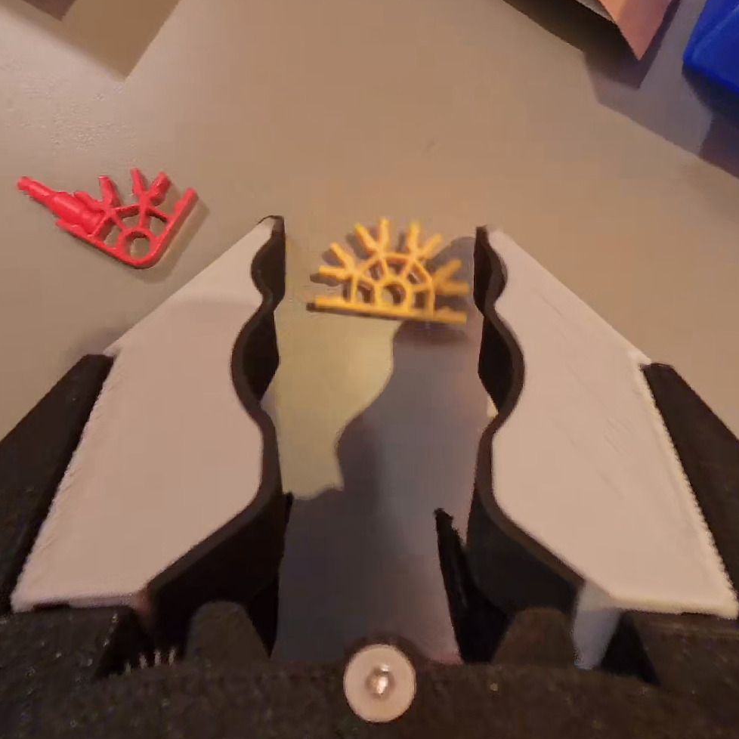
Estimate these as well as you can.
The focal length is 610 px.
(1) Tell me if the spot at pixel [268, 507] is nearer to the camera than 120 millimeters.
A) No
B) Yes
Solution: B) Yes
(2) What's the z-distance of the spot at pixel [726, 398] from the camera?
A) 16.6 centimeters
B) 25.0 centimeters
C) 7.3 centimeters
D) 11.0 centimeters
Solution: A) 16.6 centimeters
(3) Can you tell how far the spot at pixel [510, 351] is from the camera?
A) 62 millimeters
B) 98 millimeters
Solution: B) 98 millimeters
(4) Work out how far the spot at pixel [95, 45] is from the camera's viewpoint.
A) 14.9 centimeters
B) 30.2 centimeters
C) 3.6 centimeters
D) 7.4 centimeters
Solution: A) 14.9 centimeters
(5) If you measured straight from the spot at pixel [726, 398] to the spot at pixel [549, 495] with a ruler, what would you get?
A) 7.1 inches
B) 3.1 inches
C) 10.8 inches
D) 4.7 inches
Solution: D) 4.7 inches
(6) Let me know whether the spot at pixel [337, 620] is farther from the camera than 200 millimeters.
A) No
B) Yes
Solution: A) No
